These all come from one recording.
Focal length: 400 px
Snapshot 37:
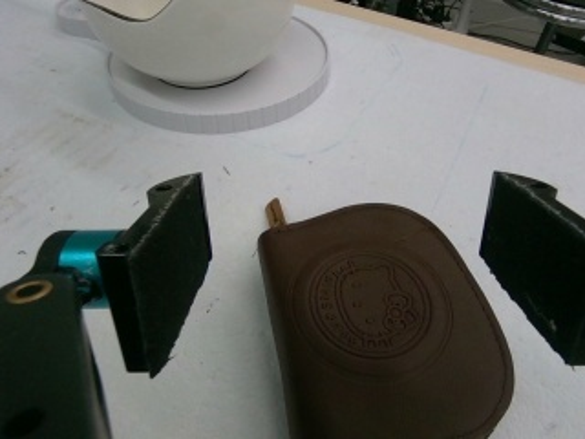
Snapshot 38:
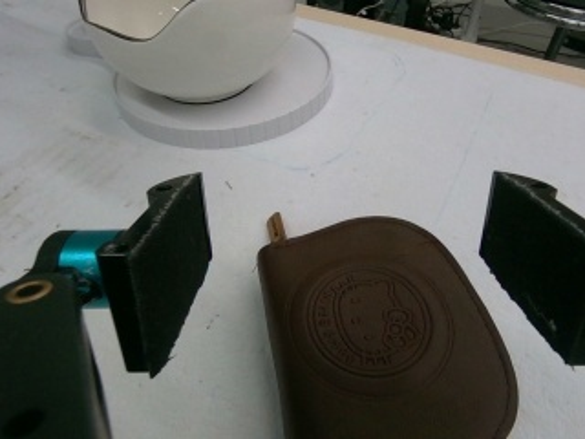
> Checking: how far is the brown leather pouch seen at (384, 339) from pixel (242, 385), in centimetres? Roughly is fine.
roughly 6 cm
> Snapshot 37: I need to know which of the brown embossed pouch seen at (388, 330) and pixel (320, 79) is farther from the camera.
Pixel (320, 79) is more distant.
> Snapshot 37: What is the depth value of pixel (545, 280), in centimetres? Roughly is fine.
Roughly 9 cm from the viewpoint.
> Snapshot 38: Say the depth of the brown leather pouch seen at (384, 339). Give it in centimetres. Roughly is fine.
It's about 14 cm away.
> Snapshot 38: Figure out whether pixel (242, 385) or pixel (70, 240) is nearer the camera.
Pixel (70, 240), I think.
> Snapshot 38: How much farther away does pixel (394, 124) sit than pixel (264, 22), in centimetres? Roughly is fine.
It's 4 cm farther away.
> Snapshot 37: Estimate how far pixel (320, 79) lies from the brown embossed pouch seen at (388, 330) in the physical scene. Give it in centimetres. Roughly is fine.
Estimated: 21 cm.
